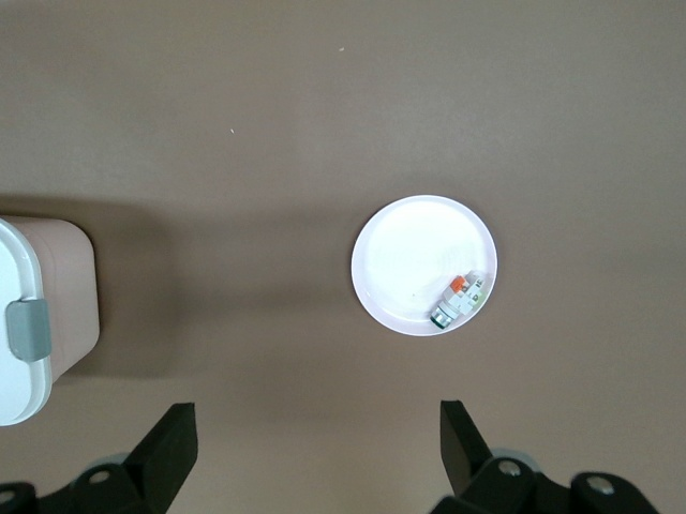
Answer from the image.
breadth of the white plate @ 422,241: 18 centimeters
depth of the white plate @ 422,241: 54 centimeters
